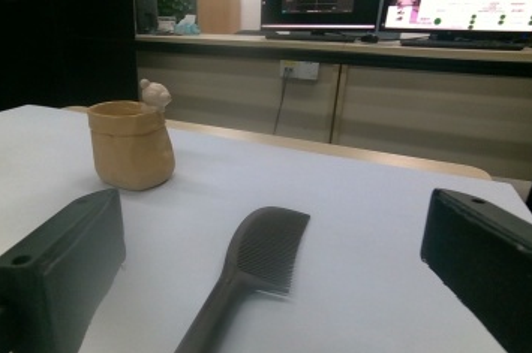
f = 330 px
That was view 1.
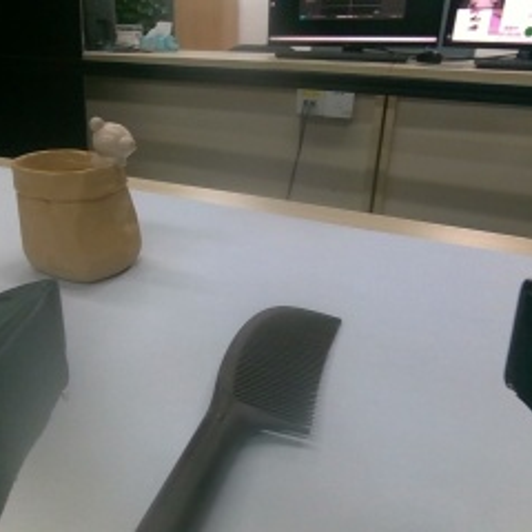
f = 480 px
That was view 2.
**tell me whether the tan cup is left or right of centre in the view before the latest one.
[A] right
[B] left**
[B] left

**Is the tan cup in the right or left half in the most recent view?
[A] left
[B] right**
[A] left

